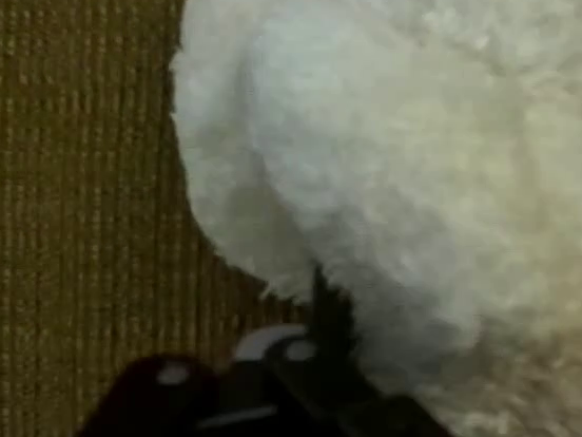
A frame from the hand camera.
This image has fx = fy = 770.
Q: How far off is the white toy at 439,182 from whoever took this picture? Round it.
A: approximately 0.11m
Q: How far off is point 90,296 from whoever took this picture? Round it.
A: approximately 0.20m
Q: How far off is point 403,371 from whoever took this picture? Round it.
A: approximately 0.12m
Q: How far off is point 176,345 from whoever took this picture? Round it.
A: approximately 0.19m
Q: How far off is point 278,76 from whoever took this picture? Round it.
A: approximately 0.12m
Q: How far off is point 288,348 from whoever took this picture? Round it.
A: approximately 0.12m
